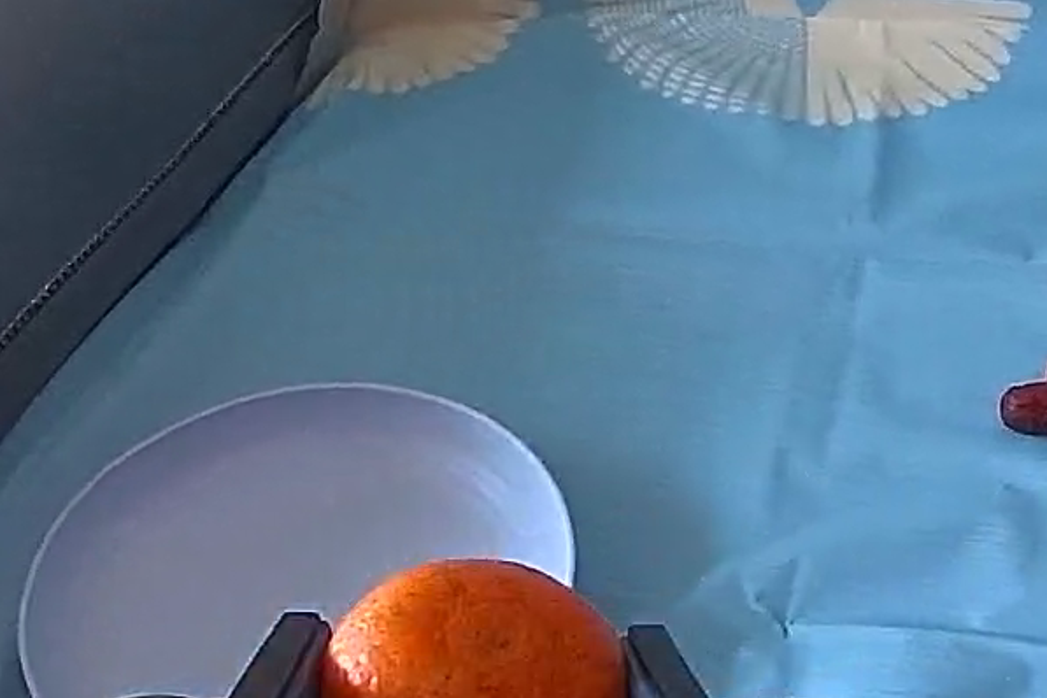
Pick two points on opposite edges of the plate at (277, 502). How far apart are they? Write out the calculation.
Actual size ≈ 20.0 cm
Opposite edges: (18, 618), (527, 449)
Size in the image = √((527 - 18)² + (618 - 449)²) = 536 px
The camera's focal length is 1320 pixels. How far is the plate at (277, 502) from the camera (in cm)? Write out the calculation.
Distance from the camera = focal length · actual size / size in the image = 1320 · 20.0 / 536 = 49.3 cm
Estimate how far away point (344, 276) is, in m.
0.627
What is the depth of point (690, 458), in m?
0.511
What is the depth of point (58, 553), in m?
0.477
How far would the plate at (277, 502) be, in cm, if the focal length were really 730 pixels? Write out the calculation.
Distance from the camera = focal length · actual size / size in the image = 730 · 20.0 / 536 = 27.2 cm
